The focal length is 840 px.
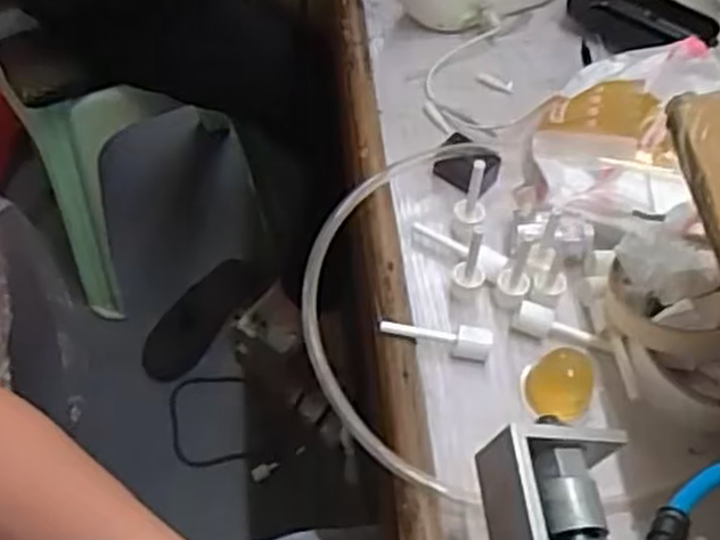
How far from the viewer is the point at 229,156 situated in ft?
5.24

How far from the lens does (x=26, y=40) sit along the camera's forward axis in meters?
1.03

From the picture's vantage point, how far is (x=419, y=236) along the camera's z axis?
21.39 inches

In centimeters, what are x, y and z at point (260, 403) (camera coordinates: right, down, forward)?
(-14.8, 19.9, 125.1)

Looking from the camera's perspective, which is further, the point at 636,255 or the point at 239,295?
the point at 239,295

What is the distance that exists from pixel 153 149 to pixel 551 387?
1302 millimetres

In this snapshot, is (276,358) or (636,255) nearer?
(636,255)

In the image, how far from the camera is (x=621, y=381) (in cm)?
49.0

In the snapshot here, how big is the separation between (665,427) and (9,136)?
1.36m

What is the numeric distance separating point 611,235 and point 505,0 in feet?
0.78

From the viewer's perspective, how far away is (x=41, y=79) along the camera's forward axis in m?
1.00

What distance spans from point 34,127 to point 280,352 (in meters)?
0.46

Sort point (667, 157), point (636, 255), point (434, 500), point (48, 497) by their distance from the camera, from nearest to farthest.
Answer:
point (48, 497) → point (434, 500) → point (636, 255) → point (667, 157)

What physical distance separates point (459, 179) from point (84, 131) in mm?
674

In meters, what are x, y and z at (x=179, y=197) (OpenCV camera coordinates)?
(-0.347, -0.139, 1.623)

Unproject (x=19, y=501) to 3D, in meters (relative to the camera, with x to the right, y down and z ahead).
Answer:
(-0.127, 0.086, 0.313)

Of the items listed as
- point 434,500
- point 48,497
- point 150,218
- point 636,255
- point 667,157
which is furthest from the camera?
point 150,218

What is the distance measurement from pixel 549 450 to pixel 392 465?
0.301 feet

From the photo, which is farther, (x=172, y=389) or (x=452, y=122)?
(x=172, y=389)

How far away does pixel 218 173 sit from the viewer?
1.60m

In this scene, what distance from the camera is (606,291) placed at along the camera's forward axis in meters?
0.50

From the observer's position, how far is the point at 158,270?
63.11 inches

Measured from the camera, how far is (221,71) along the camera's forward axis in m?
1.03
